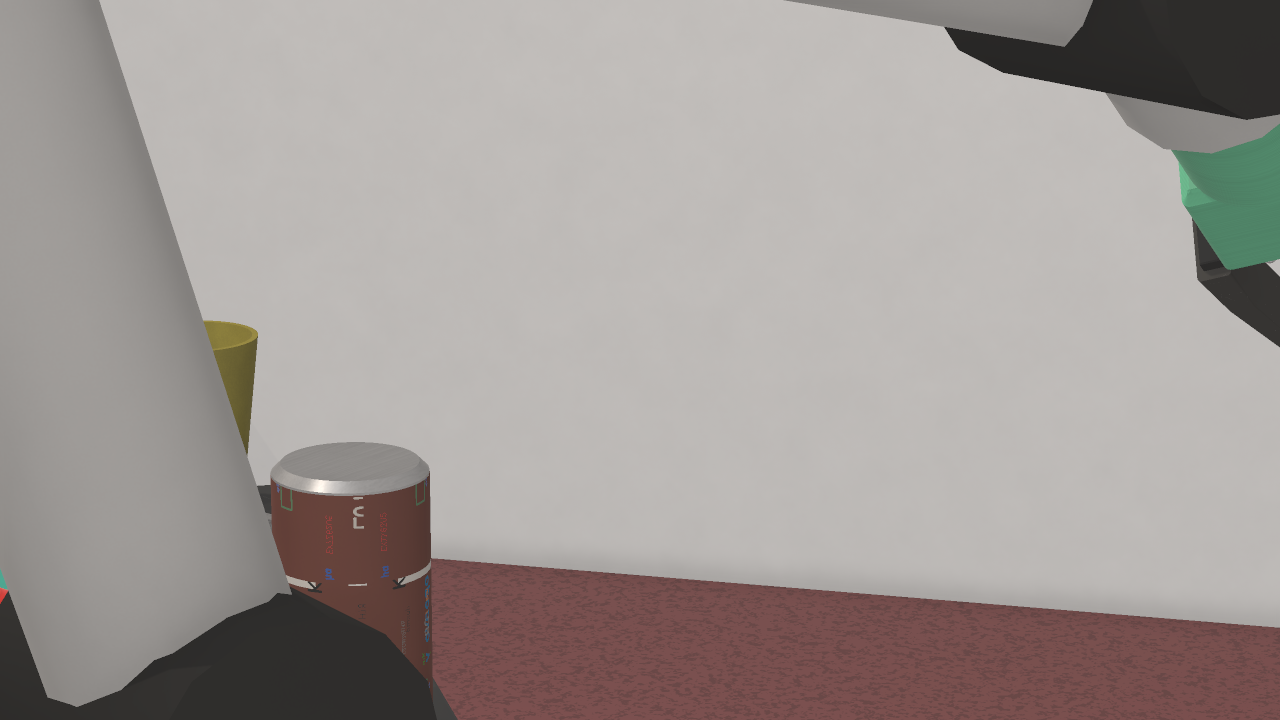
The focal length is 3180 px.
How far does the camera sit from the surface at (x=363, y=234) (m)?
About 4.14 meters.

If I'm looking through this camera, how far away is the surface at (x=407, y=489) (m)?
About 1.31 meters.

the surface at (x=12, y=291) or the surface at (x=1113, y=711) nearer to camera
The surface at (x=12, y=291).

Compared with the surface at (x=310, y=533), is the surface at (x=291, y=300) farther from the camera? (yes/no)
Yes.

how far away is the surface at (x=345, y=455) from the camera in this shot
I need it in m.
About 1.33 meters.

